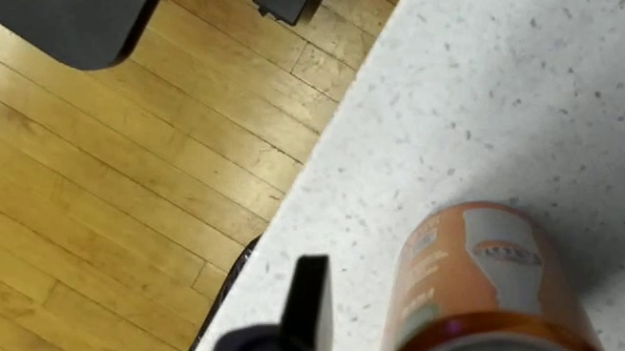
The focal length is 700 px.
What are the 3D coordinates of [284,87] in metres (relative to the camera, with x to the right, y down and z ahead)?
(-0.042, -0.139, 1.117)

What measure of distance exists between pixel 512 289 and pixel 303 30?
0.973 metres

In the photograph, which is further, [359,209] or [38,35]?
[38,35]

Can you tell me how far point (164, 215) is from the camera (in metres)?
1.203

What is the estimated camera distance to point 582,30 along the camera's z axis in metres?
0.215

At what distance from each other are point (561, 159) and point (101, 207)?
1.089 meters

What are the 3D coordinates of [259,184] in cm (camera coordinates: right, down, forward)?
(-8.6, 1.5, 116.1)

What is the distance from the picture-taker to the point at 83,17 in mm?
328

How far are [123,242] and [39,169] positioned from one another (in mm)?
183

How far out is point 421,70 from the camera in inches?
8.95

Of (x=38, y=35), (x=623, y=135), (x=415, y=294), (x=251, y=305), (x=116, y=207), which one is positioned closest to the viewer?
(x=415, y=294)

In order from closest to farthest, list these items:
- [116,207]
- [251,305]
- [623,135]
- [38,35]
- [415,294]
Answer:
[415,294] < [623,135] < [251,305] < [38,35] < [116,207]

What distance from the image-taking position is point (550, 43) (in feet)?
0.715

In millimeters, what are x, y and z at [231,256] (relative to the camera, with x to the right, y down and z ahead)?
(-135, 137, 1198)

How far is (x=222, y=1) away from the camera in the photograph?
1.106m

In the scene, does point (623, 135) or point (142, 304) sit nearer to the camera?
point (623, 135)

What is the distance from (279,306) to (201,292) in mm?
996

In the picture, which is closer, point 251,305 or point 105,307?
point 251,305

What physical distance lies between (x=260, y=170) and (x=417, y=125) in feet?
3.055

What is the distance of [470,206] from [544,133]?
3.4 cm

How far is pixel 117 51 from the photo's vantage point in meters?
0.329

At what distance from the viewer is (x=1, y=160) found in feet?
4.053

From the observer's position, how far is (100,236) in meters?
1.234
